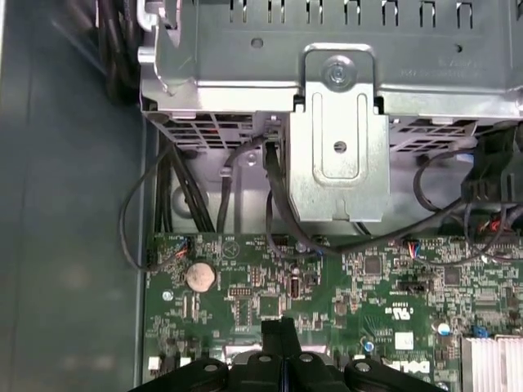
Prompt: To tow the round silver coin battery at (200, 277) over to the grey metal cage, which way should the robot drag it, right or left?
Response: right

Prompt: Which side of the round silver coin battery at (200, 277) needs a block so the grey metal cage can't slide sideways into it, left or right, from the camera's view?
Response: right

